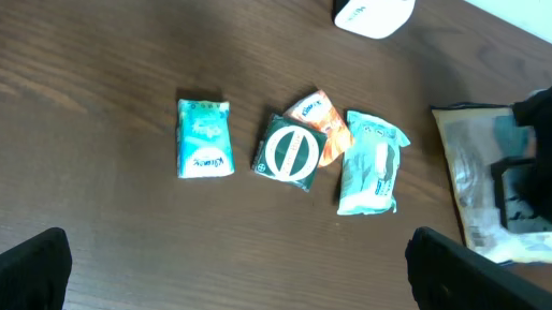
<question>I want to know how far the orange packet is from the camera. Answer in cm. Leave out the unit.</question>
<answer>38.9</answer>
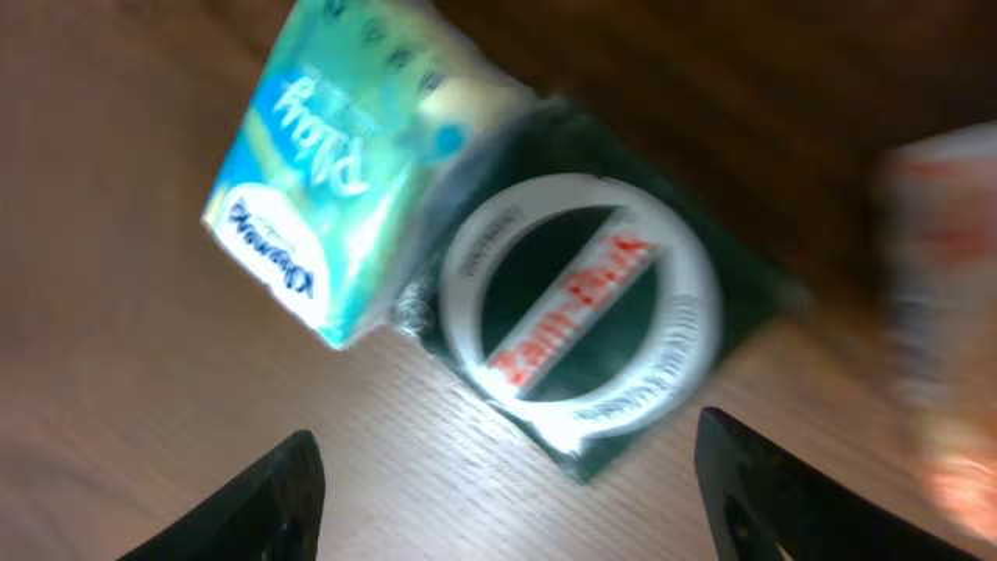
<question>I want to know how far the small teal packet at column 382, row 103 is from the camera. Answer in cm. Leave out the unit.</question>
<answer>9.6</answer>
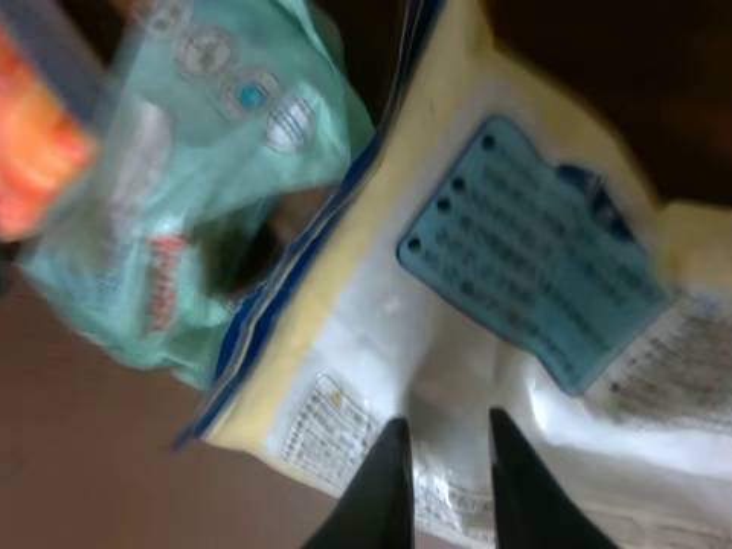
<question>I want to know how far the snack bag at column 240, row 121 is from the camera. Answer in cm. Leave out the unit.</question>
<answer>10.9</answer>
